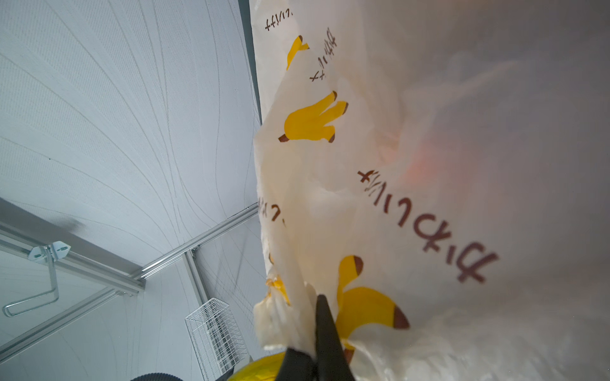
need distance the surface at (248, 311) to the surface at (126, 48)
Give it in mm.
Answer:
roughly 740 mm
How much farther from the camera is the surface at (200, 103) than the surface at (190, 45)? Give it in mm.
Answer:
roughly 89 mm
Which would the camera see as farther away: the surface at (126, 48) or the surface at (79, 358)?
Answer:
the surface at (79, 358)
